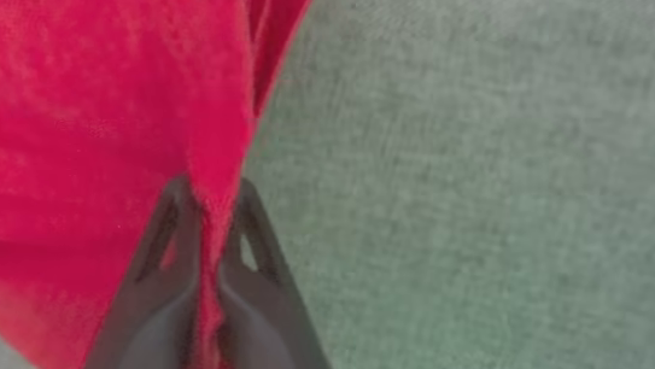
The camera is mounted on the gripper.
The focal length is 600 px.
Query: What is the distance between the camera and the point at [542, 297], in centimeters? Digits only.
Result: 11.7
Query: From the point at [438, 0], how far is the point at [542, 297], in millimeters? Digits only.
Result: 55
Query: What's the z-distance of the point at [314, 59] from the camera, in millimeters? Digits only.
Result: 104
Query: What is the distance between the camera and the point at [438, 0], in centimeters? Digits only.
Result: 10.3
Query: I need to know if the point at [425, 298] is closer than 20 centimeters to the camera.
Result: yes
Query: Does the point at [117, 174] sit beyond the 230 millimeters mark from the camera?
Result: no
